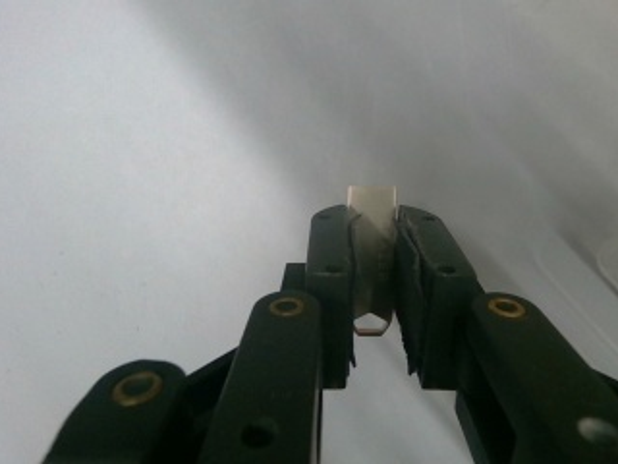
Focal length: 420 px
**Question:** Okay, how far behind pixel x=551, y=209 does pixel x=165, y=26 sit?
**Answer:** 3.3 cm

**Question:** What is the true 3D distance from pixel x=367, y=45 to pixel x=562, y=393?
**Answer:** 13.8 cm

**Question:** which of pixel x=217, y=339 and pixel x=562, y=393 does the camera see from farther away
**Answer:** pixel x=217, y=339

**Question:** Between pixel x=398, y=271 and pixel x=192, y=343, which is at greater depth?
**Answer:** pixel x=192, y=343

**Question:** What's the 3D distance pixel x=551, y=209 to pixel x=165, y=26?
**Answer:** 15.9 cm

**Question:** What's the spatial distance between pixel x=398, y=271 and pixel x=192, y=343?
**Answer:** 8.2 cm

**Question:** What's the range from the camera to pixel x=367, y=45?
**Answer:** 15.5 cm

